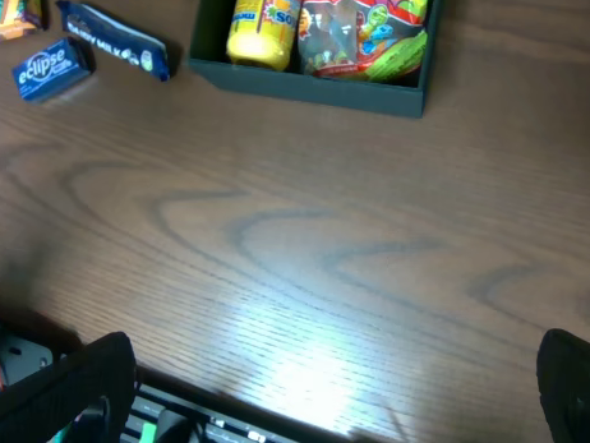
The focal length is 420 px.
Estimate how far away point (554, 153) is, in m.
0.36
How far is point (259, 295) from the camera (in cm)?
40.6
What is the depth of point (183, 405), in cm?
39.6
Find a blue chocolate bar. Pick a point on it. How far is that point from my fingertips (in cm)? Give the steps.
Where the fingertips would meet: at (328, 363), depth ~ 9.5 cm
Blue chocolate bar: at (56, 67), depth ~ 43.2 cm
Forward = object depth - fingertip depth = 43.2 - 9.5 = 33.7 cm
Right of the fingertips ~ -28.7 cm
Down from the fingertips ~ -18.7 cm
Total distance = sqrt(forward**2 + right**2 + down**2) = sqrt(33.7**2 + (-28.7)**2 + (-18.7)**2) = 48.1 cm
